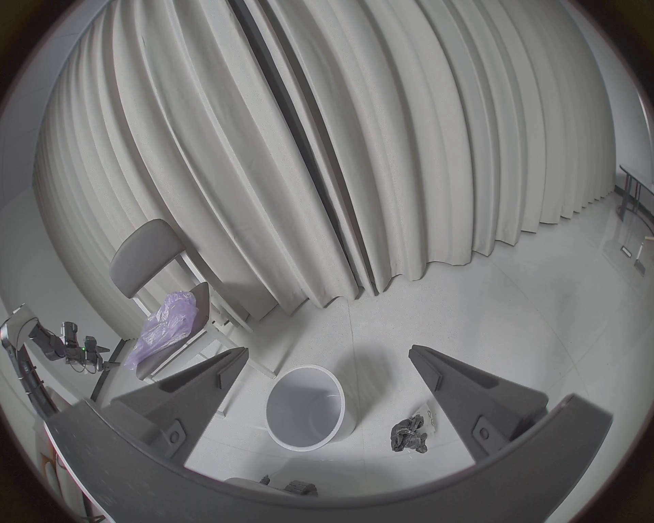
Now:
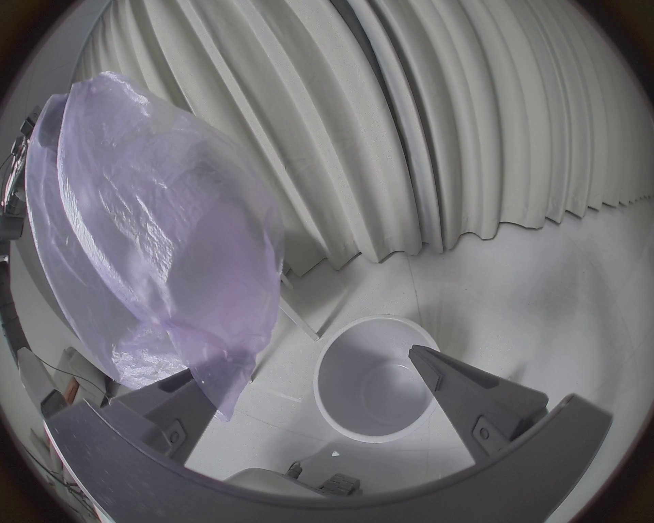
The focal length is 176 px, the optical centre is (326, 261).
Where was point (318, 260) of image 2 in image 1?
[273, 306]
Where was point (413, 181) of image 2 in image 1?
[342, 242]
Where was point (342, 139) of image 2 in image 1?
[279, 214]
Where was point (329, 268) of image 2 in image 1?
[282, 314]
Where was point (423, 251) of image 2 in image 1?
[360, 295]
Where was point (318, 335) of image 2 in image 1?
[274, 374]
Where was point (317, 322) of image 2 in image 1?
[273, 363]
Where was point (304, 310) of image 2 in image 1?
[262, 352]
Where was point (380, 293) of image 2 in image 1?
[324, 335]
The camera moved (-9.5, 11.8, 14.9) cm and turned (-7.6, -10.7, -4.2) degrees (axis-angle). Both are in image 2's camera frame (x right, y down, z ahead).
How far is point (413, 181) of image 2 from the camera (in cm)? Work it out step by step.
Same point in image 1: (342, 242)
Lens distortion: too large to triangulate
Depth by eye ~ 56.3 cm
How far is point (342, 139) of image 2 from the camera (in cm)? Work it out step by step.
Same point in image 1: (279, 214)
Lens distortion: too large to triangulate
Depth by eye ~ 50.0 cm
